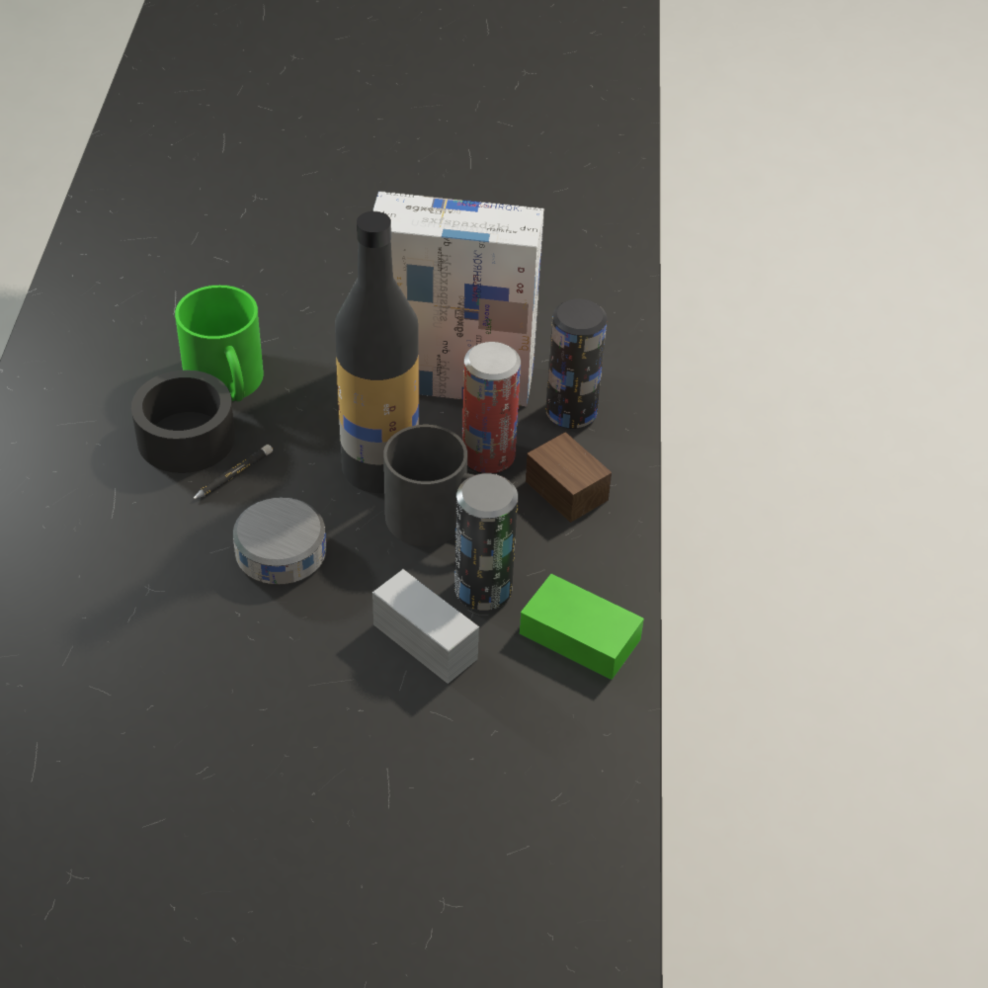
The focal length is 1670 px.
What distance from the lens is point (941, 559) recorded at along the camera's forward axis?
263.6cm

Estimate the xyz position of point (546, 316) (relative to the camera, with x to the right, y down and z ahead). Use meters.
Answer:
(0.058, -0.193, 1.820)

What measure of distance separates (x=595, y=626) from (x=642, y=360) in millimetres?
396

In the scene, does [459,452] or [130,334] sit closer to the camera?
[459,452]

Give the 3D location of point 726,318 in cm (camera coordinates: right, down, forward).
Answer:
(42.1, -31.7, 302.0)

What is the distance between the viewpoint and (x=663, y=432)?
2.813m

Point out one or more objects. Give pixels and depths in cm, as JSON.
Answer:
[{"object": "mug", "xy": [420, 501], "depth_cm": 154.1}, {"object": "can", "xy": [490, 406], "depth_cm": 158.2}]

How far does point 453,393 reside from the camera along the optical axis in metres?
1.721

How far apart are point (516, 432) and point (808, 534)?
114.2 cm

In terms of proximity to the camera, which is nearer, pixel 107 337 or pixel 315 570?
pixel 315 570

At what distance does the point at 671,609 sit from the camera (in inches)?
100.38

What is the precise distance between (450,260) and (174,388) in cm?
31.2

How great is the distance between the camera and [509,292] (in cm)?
161.5

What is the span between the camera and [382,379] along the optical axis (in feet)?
4.996

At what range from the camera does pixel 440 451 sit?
62.79 inches

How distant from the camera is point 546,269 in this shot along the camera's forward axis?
1.876m

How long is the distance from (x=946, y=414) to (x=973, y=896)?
3.078 ft
